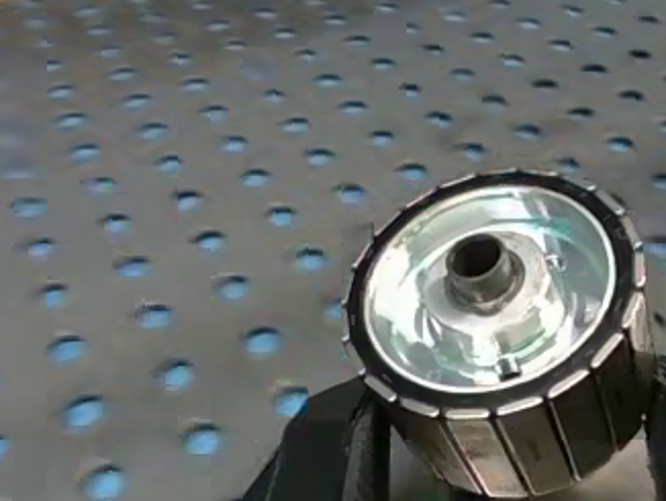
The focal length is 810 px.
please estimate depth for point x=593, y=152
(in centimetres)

Point x=593, y=152 appears at a camera distance of 17.5 cm.

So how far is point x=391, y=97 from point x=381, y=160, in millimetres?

A straight line from point x=391, y=97 to point x=381, y=160 would be 26 mm long.

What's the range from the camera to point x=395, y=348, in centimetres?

Point x=395, y=348 lies at roughly 9.3 cm from the camera.

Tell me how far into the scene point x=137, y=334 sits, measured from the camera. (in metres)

From where the picture was taken, point x=137, y=334 is about 0.146 m away.

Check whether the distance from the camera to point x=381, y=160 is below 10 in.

yes

